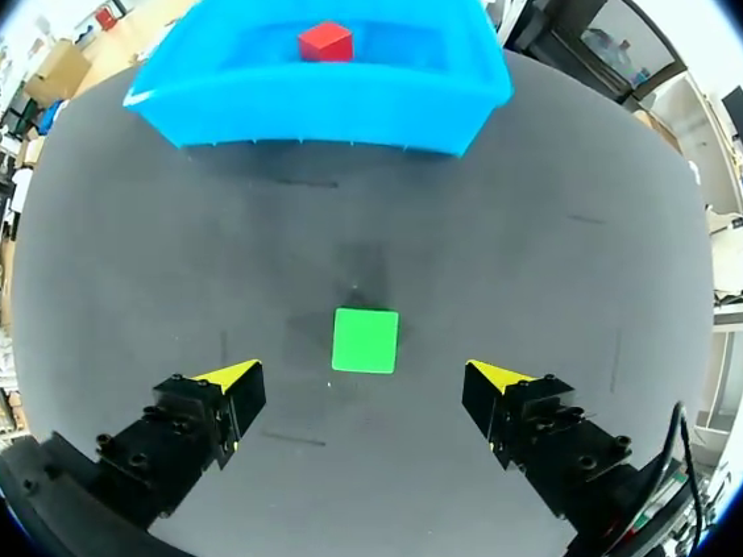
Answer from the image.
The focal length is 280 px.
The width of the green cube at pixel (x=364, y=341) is 2.9 centimeters.
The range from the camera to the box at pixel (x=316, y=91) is 11.5 centimeters.
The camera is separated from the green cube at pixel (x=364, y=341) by 12.2 centimeters.
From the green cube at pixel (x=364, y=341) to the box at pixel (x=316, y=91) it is 12.2 centimeters.
